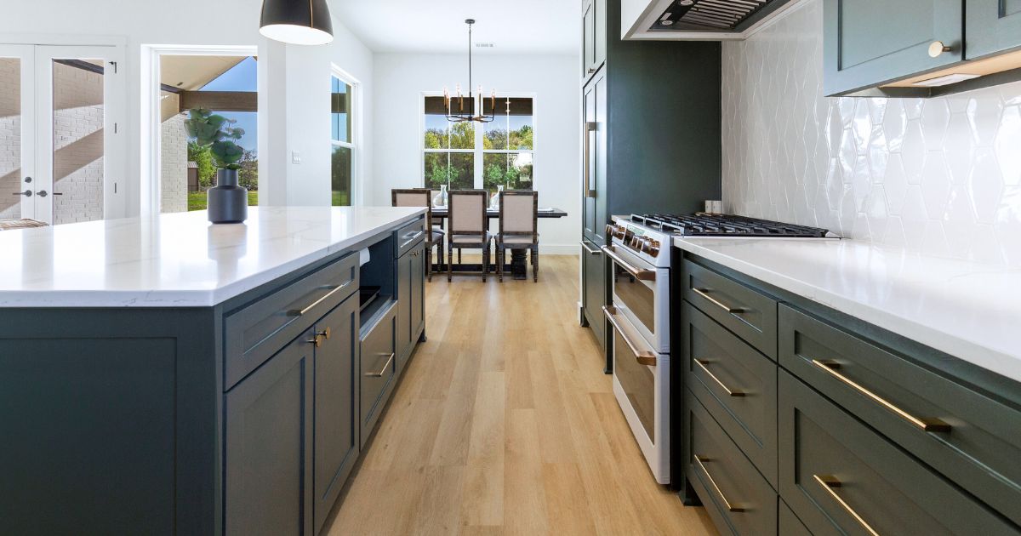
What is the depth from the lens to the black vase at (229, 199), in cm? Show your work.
Edges: (227, 168), (227, 223)
True size across the view ≈ 20.7 cm
Size in the image = 223 - 168 = 55 px
Focal length ≈ 590 px
Depth = focal length · true size / size in the image = 590 · 20.7 / 55 = 222.1 cm
